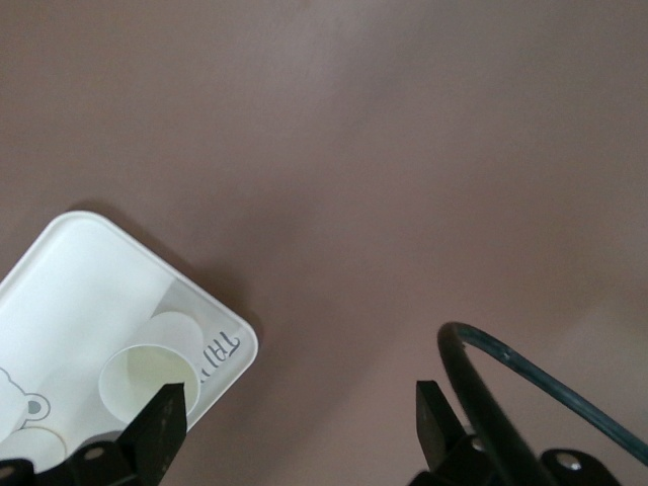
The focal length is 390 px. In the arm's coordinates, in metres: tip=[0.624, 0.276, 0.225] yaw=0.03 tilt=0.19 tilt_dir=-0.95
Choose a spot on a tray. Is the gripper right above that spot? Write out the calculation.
Tray: pixel (86, 284)
Going straight down, the gripper lands at: (287, 244)
Offset right in the picture ≈ -0.183 m
Offset up in the picture ≈ -0.027 m
Picture right, in the arm's axes = (cos(yaw), sin(yaw)) = (cos(0.03), sin(0.03)) = (1.000, 0.030)
Picture up, in the arm's axes = (-sin(yaw), cos(yaw)) = (-0.030, 1.000)
Move = offset right × picture right + offset up × picture up = -0.183 × (1.000, 0.030) + (-0.027) × (-0.030, 1.000) = (-0.182, -0.032) m
Goal = tip + move = (0.624, 0.276) + (-0.182, -0.032) = (0.442, 0.244) m
Distance to move = √((-0.182)² + (-0.032)²) = 0.185 m
Lined up (within 0.02 m)? 0.185 ≥ 0.02, so no
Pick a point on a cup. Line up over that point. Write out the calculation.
Cup: pixel (163, 353)
Going straight down, the gripper lands at: (287, 244)
Offset right in the picture ≈ -0.102 m
Offset up in the picture ≈ -0.065 m
Picture right, in the arm's axes = (cos(yaw), sin(yaw)) = (cos(0.03), sin(0.03)) = (1.000, 0.030)
Picture up, in the arm's axes = (-sin(yaw), cos(yaw)) = (-0.030, 1.000)
Move = offset right × picture right + offset up × picture up = -0.102 × (1.000, 0.030) + (-0.065) × (-0.030, 1.000) = (-0.100, -0.068) m
Goal = tip + move = (0.624, 0.276) + (-0.100, -0.068) = (0.524, 0.208) m
Distance to move = √((-0.100)² + (-0.068)²) = 0.121 m
Lined up to begin with (within 0.02 m)? 0.121 ≥ 0.02, so no
